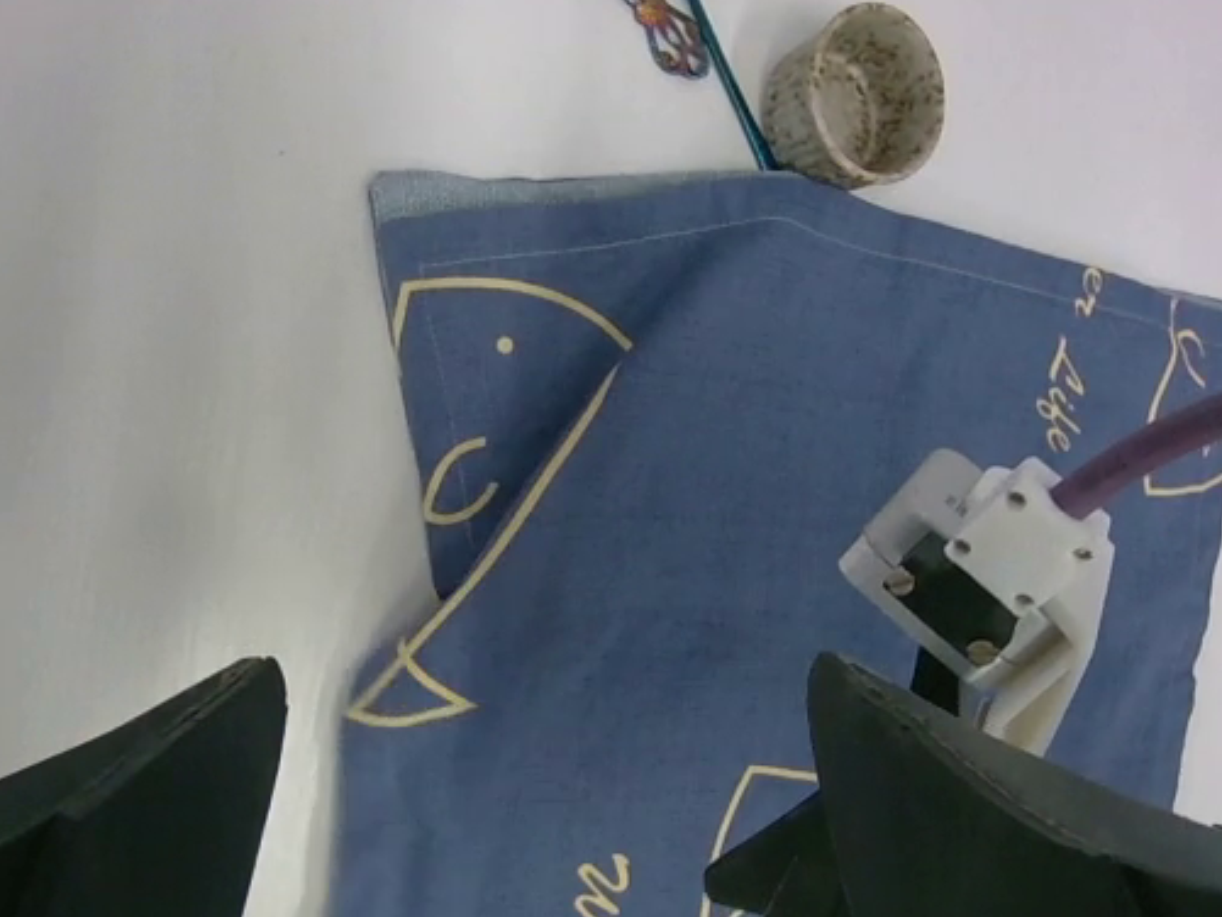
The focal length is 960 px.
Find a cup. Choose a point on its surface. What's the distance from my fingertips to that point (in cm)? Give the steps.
Where the fingertips would meet: at (543, 675), depth ~ 14.9 cm
Cup: at (857, 98), depth ~ 42.8 cm
Forward = object depth - fingertip depth = 42.8 - 14.9 = 27.9 cm
Right of the fingertips ~ 14.4 cm
Down from the fingertips ~ -22.5 cm
Distance = sqrt(forward**2 + right**2 + down**2) = sqrt(27.9**2 + 14.4**2 + (-22.5)**2) = 38.6 cm
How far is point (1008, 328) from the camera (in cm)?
48.7
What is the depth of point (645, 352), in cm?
40.6
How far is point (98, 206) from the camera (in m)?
0.319
